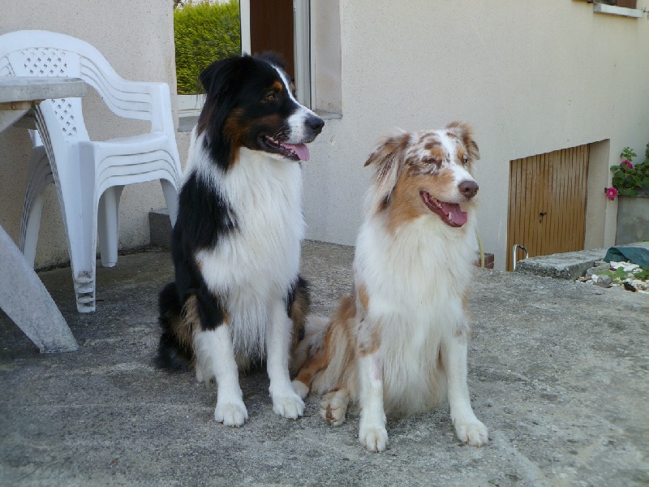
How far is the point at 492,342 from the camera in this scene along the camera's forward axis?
3359mm

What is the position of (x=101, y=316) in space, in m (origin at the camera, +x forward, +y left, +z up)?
(3.62, 1.15, -0.37)

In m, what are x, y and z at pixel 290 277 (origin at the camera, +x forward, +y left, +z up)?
(2.82, 0.14, -0.13)

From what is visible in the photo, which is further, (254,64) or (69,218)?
(69,218)

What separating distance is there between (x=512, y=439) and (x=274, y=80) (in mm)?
1556

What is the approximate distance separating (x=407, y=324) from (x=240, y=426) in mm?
717

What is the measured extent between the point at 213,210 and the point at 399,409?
1.03m

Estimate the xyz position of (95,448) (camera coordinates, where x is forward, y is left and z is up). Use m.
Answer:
(2.36, 0.77, -0.69)

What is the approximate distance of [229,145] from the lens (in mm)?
2607

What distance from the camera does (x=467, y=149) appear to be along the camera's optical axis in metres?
2.61

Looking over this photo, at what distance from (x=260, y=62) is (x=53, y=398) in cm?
151

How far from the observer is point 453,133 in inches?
99.7

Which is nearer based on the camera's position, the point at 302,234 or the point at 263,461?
the point at 263,461

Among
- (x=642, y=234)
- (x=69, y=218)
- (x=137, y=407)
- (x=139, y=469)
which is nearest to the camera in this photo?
(x=139, y=469)

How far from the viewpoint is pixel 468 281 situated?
255 cm

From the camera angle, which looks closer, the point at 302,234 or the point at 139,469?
the point at 139,469

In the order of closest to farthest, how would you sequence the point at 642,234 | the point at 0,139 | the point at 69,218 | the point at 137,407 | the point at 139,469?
1. the point at 139,469
2. the point at 137,407
3. the point at 69,218
4. the point at 0,139
5. the point at 642,234

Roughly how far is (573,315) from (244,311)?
189 centimetres

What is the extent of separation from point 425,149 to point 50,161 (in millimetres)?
2025

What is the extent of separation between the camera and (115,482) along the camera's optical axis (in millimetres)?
2162

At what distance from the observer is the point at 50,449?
234 centimetres

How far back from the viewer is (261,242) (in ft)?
8.84

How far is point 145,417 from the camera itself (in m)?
2.61
